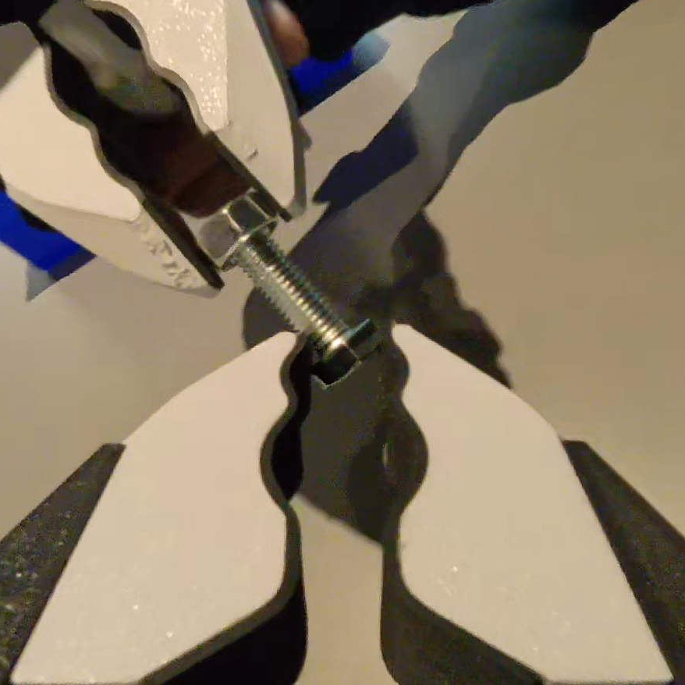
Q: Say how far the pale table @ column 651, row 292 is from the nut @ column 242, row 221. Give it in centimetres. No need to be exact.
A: 17
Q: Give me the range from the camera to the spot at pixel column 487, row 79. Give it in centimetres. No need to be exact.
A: 35
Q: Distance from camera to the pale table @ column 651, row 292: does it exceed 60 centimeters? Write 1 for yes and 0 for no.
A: 0
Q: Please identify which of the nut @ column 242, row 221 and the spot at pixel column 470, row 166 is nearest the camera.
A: nut @ column 242, row 221
